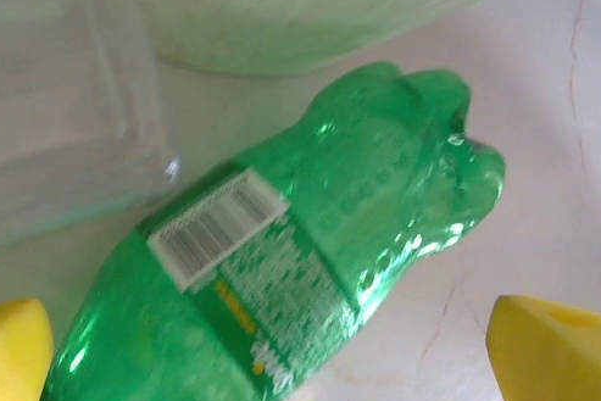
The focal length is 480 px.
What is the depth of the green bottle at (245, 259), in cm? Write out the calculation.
Actual span ≈ 5.4 cm
Endpoints: (185, 192), (333, 355)
Apparent span = √((333 − 185)² + (355 − 192)²) = 220 px
Depth = focal length × actual span / apparent span = 480 × 5.4 / 220 = 11.8 cm
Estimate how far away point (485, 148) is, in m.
0.139
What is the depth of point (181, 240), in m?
0.110
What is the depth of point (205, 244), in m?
0.109
